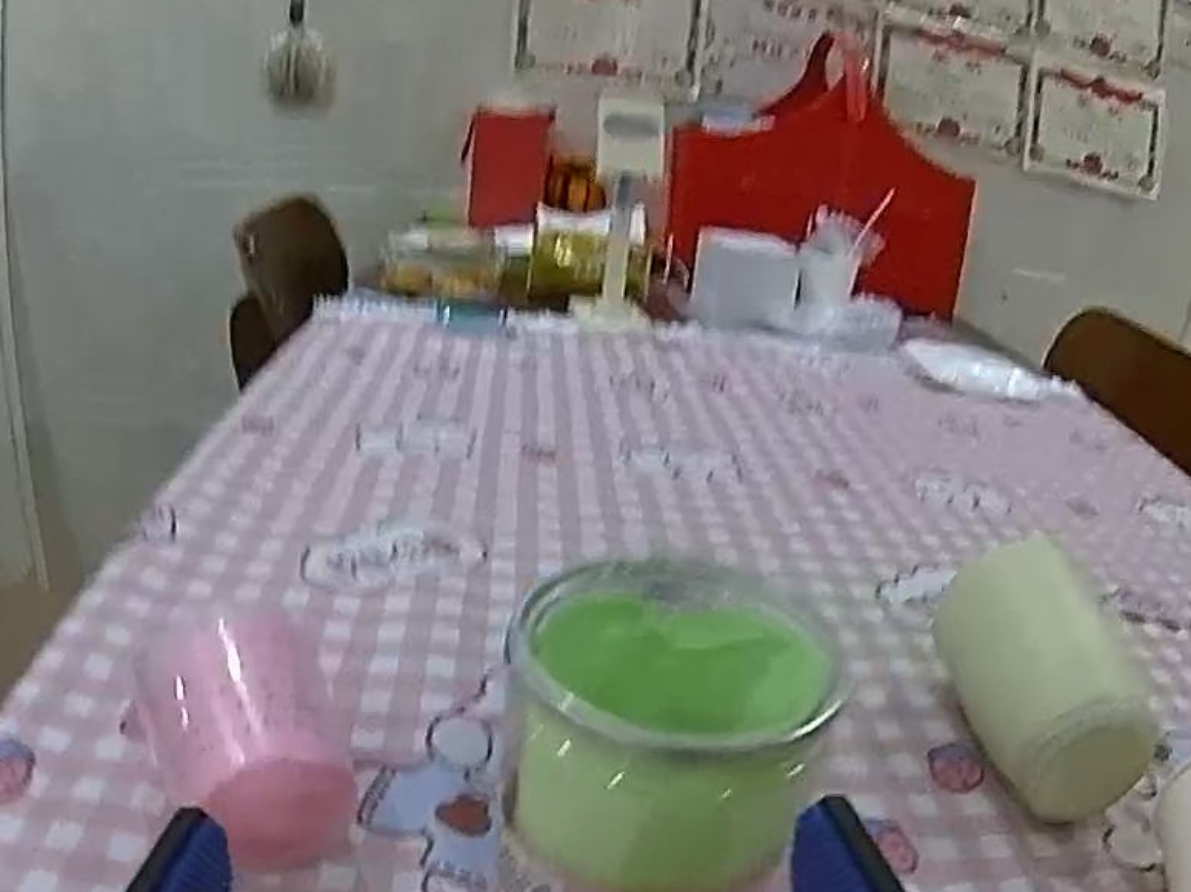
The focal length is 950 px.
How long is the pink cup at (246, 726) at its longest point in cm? It comes to about 8.7 cm.
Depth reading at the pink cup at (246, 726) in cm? 27.6 cm or so.
